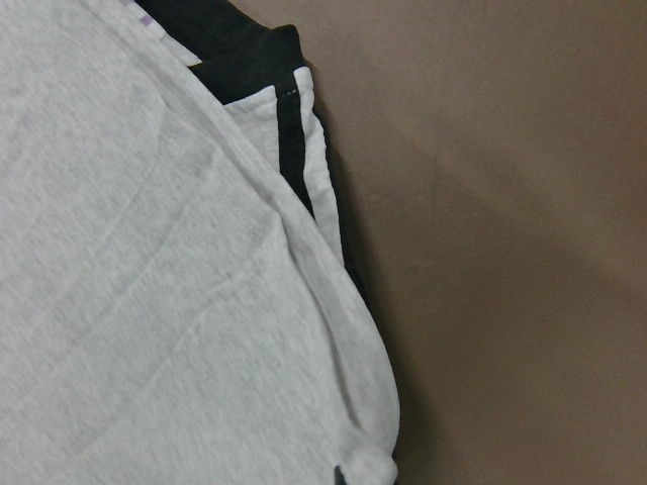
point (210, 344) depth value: 8.6 inches
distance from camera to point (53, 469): 9.7 inches
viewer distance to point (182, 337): 8.8 inches
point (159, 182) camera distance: 8.9 inches
